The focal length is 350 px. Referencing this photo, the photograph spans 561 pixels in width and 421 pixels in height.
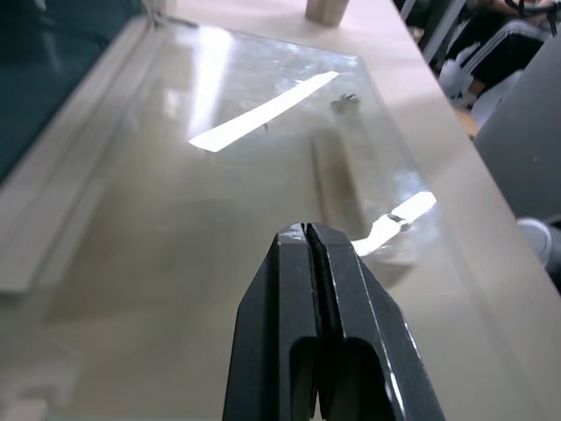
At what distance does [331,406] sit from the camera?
63 millimetres

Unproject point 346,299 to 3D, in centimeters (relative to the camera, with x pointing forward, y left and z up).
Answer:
(6.3, -1.2, -1.6)

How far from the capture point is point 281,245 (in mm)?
76

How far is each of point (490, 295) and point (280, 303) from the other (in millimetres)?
159

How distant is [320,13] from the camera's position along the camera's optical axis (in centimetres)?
40.4

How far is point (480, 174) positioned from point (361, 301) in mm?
235

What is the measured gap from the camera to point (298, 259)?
72 mm

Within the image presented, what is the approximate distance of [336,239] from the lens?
0.080 metres

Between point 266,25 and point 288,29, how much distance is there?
0.084 ft

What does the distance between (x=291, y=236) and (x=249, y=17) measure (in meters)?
0.352

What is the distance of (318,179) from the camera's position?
0.669 feet

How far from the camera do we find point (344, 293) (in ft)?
0.211

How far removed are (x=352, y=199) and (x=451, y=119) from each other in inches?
6.77

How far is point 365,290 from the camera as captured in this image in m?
0.066

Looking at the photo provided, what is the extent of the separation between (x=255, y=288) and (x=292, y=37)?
0.343 metres

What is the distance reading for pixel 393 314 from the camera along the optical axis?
63mm

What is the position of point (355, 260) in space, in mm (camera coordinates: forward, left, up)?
(73, -16, -10)

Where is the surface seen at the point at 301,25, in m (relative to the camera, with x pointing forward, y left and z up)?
(0.386, -0.025, 0.210)
